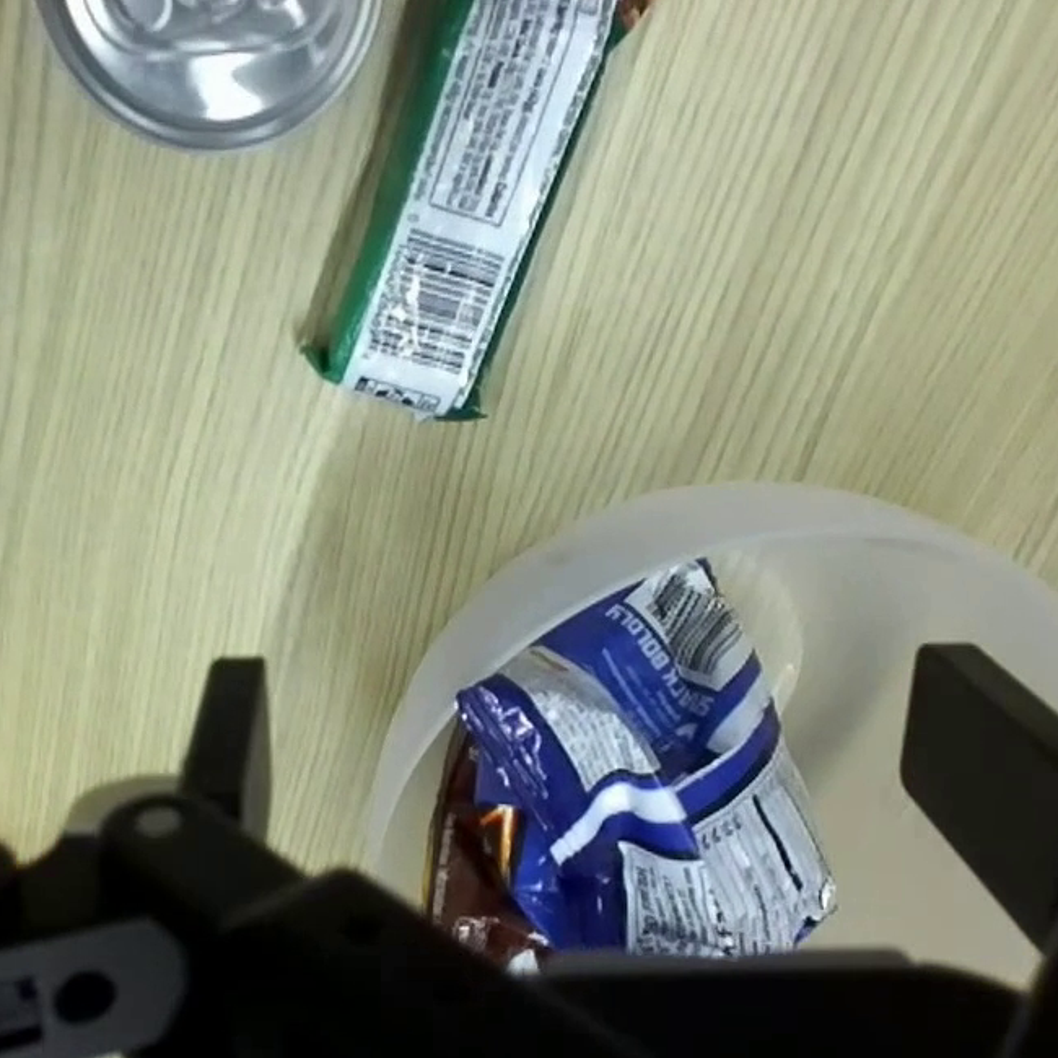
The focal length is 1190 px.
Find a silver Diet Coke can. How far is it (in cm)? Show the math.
Location: (214, 67)
Endpoints: (70, 70), (355, 70)
Size in pixels = 355 − 70 = 285 px
Actual size ≈ 4.5 cm
Distance from the camera = focal length × actual size / size in pixels = 1190 × 4.5 / 285 = 18.8 cm
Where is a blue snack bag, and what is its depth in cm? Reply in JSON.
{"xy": [619, 721], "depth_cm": 27.2}
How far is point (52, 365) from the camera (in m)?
0.31
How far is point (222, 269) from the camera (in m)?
0.31
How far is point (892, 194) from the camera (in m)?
0.32
